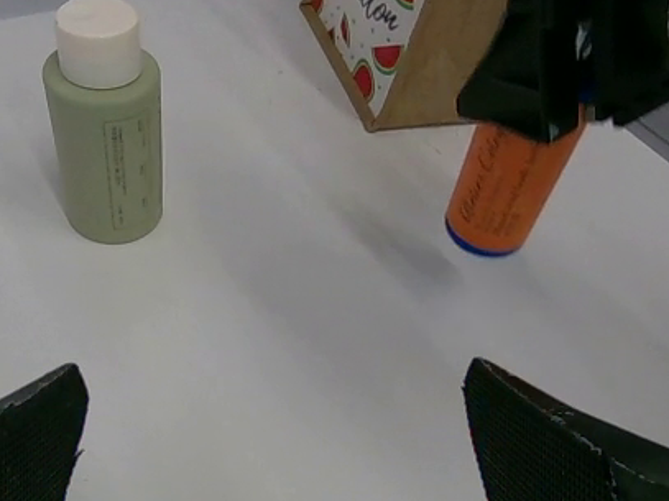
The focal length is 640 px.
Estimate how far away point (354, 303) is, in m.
0.445
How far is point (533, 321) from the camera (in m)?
0.459
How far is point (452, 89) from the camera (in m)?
0.561
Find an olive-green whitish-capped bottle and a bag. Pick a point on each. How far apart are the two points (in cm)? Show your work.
Olive-green whitish-capped bottle: at (99, 76), depth ≈ 34.9 cm
Bag: at (401, 9), depth ≈ 50.7 cm
Difference across the image ≈ 22.4 cm
Depth difference = 50.7 − 34.9 = 15.8 cm
Total distance = √(difference across the image² + depth difference²) = √(22.4² + 15.8²) = 27.4 cm
